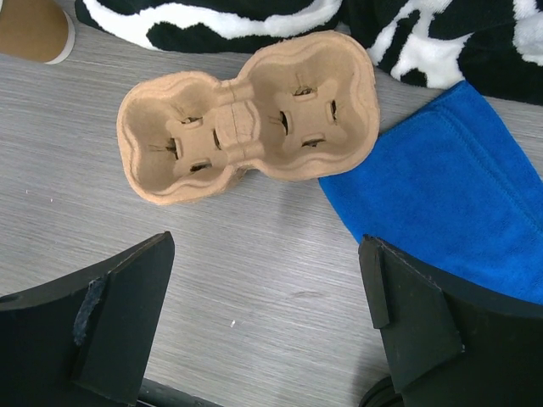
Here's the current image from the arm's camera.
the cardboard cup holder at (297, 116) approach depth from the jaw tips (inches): 6.5
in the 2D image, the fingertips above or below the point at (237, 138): below
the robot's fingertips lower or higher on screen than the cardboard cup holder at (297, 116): lower
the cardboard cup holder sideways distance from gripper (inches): 0.9 right
